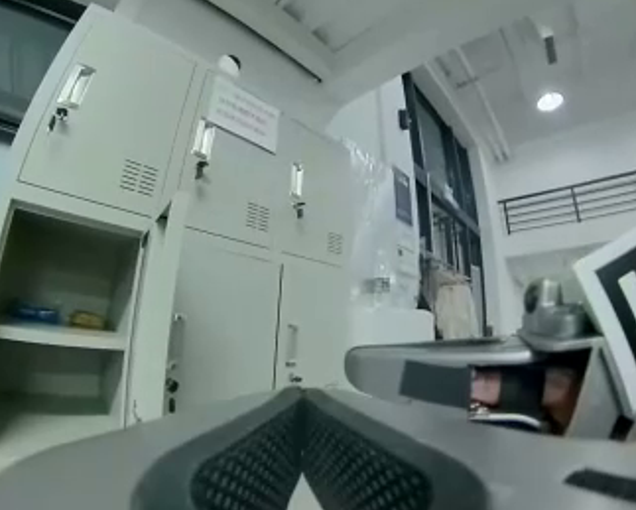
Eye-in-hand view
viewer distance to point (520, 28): 11 ft
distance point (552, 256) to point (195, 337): 21 ft
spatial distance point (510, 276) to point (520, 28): 15 ft
